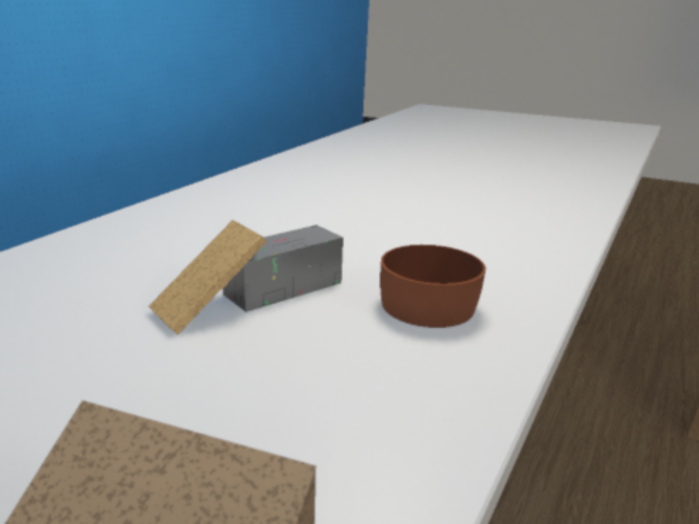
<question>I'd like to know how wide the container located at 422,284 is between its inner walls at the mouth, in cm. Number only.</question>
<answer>8.0</answer>
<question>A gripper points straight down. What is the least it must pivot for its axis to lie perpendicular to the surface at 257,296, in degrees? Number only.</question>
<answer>90</answer>
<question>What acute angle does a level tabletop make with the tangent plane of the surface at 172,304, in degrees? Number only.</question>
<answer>36</answer>
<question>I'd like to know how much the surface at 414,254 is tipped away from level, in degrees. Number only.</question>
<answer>89</answer>
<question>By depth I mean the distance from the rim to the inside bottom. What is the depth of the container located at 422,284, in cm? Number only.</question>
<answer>3.7</answer>
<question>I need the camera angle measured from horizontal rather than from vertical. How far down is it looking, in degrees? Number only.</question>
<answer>23</answer>
